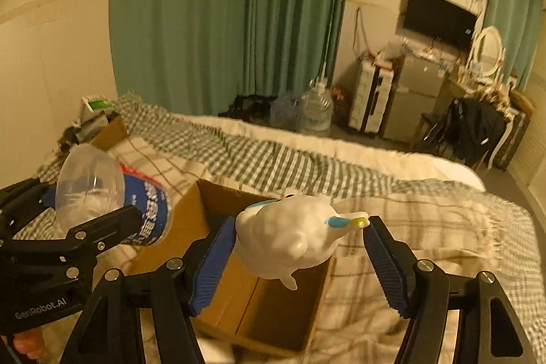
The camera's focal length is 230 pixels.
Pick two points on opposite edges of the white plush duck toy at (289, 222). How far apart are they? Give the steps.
Actual span ≈ 4.1 cm
Endpoints: (268, 199), (324, 261)
Span in pixels = √((324 − 268)² + (261 − 199)²) = 84 px
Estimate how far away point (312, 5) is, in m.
1.851
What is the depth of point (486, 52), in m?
1.565
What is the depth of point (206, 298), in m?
0.071
